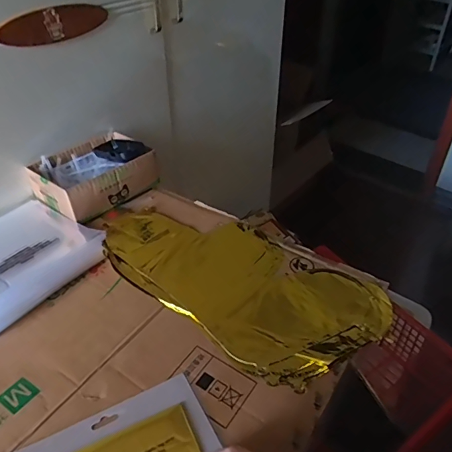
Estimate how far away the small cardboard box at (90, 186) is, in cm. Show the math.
Edge pixels: (35, 196), (154, 152)
Physical size ≈ 22.7 cm
Size in the image = sqrt((154 - 35)^2 + (196 - 152)^2) = 127 px
Focal length ≈ 430 px
Distance = focal length * physical size / size in the image = 430 * 22.7 / 127 = 76.9 cm
